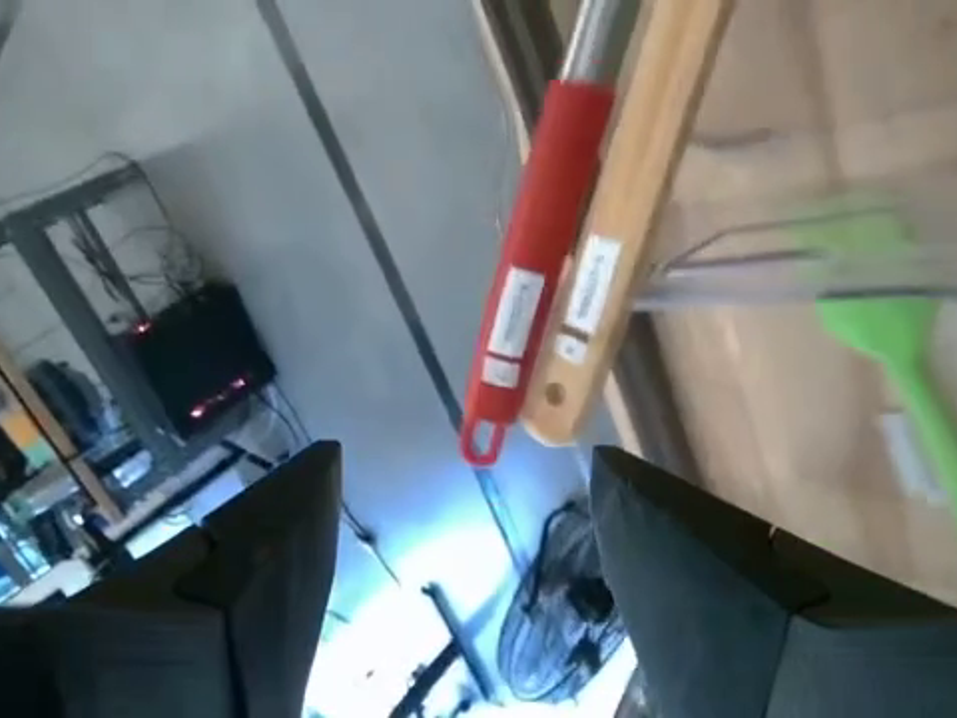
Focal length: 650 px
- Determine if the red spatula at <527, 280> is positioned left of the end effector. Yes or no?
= no
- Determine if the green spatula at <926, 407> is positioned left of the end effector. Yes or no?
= no
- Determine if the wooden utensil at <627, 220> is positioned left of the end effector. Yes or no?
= no
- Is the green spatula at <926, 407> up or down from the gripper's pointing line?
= down
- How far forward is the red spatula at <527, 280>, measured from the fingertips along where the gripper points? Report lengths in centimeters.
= 10.8
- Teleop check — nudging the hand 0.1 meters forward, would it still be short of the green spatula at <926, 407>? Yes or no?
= yes
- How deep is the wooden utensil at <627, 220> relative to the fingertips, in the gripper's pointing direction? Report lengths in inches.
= 3.9
